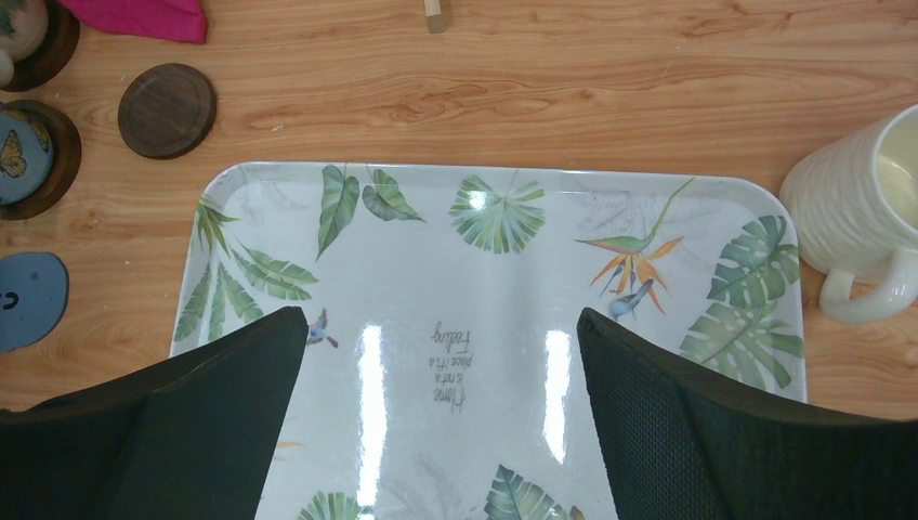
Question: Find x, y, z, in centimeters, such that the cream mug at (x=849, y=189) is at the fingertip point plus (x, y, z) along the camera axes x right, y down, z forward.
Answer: (23.8, -6.0, 12.3)

